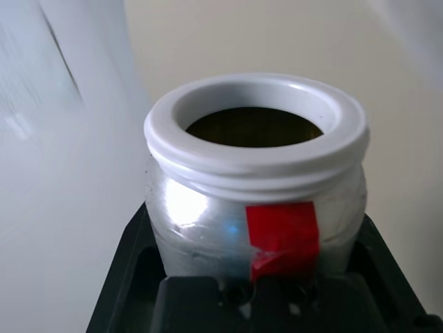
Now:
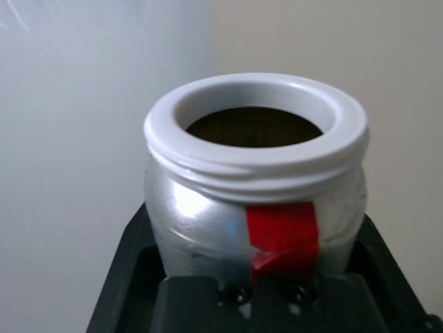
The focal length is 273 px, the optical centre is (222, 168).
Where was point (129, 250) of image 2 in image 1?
on the gripper
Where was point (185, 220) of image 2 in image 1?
moved
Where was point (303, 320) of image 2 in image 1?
on the gripper
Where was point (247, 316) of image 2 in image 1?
on the gripper
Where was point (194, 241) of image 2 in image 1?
moved
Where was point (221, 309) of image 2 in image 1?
on the gripper
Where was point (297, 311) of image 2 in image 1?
on the gripper
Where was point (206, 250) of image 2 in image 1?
moved
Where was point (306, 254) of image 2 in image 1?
on the gripper
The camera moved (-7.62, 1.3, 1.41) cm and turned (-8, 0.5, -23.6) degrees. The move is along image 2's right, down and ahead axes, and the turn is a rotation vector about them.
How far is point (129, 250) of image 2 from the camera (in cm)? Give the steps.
Match in image 1: it moves with the camera, so can't triangulate
Estimated depth ≈ 7.9 cm
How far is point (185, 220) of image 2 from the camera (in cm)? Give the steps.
Match in image 1: it moved, so can't triangulate
Estimated depth ≈ 6.9 cm
